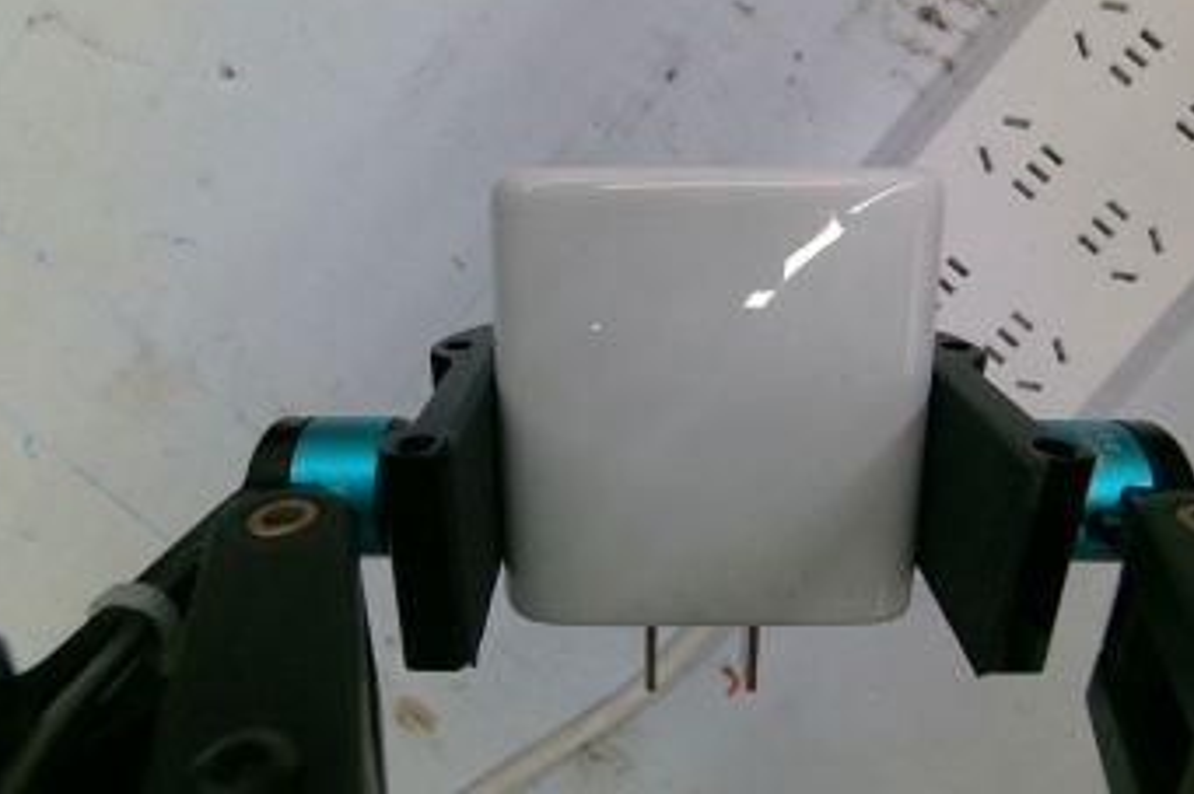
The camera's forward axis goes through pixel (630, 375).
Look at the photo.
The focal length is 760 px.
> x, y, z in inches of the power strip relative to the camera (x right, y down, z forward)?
(6.3, -3.5, 8.6)
